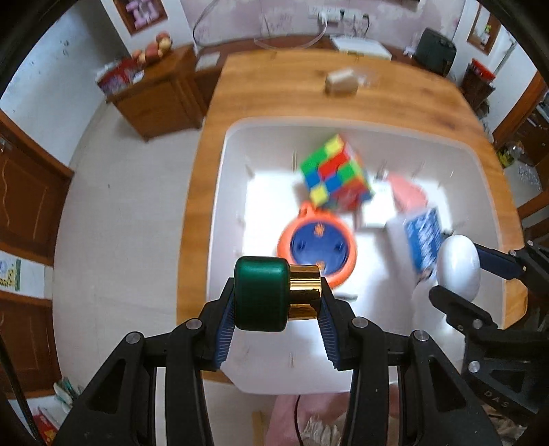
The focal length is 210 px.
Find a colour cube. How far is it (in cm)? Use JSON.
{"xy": [336, 182], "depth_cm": 18.7}
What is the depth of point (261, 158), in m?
0.237
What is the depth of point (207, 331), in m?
0.071
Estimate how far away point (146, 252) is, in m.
0.950
